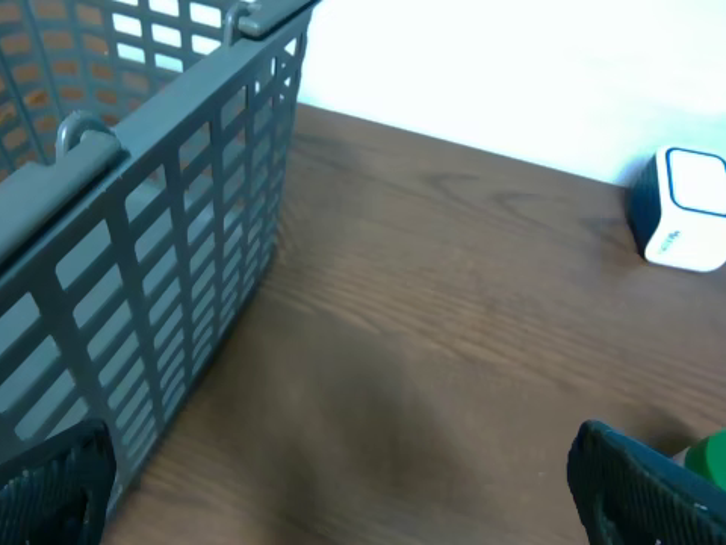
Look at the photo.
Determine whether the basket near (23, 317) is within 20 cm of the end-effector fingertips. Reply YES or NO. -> YES
